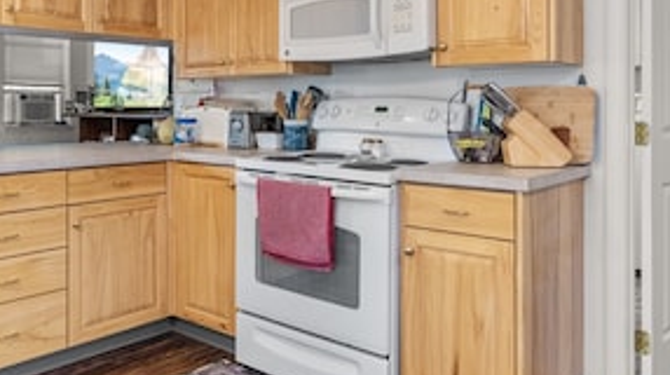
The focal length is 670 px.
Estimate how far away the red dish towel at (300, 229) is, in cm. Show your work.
Endpoints: (294, 179), (295, 265)
Actual span ≈ 32.4 cm
Span in the image = sqrt((295 - 294)^2 + (265 - 179)^2) = 86 px
Distance from the camera = focal length * actual span / span in the image = 670 * 32.4 / 86 = 252.4 cm
